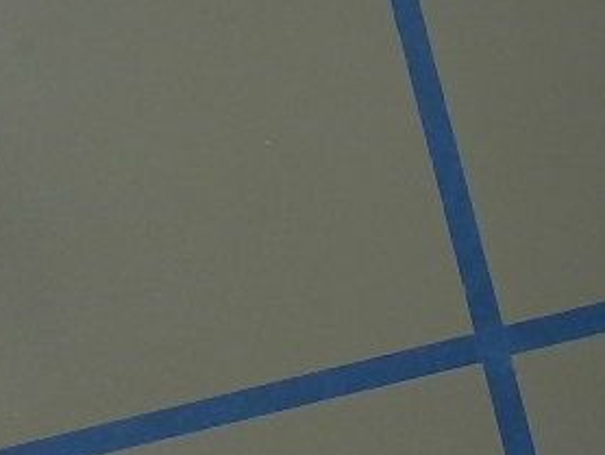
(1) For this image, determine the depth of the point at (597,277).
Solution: ~34.0cm
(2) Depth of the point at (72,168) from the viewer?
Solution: ~37.4cm
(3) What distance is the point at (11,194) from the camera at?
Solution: ~37.7cm
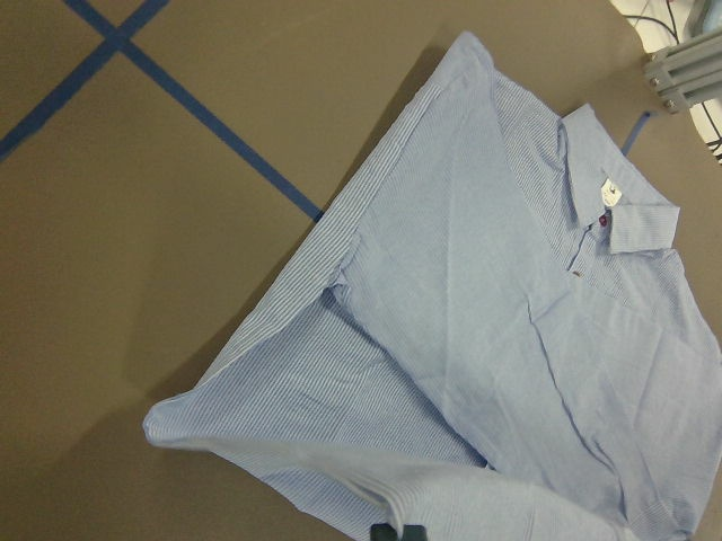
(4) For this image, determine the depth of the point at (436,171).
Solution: ~43.1cm
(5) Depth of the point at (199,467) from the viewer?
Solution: ~33.7cm
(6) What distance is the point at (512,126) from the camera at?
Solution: ~48.3cm
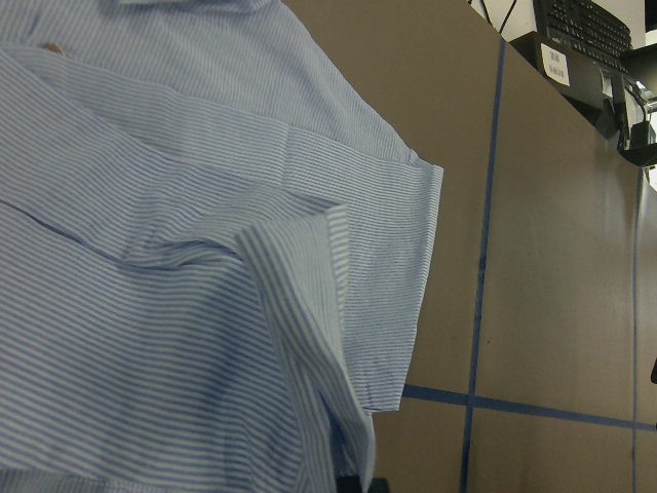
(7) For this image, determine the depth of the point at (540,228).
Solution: ~54.9cm
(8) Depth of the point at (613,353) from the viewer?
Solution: ~64.5cm
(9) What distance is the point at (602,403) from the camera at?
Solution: ~60.5cm
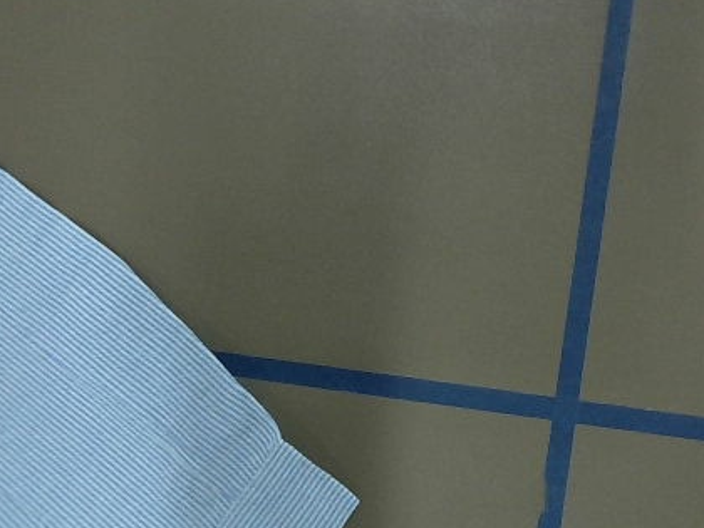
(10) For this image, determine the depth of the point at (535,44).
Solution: ~33.5cm
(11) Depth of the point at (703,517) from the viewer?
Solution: ~31.6cm
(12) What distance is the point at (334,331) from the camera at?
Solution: ~33.9cm
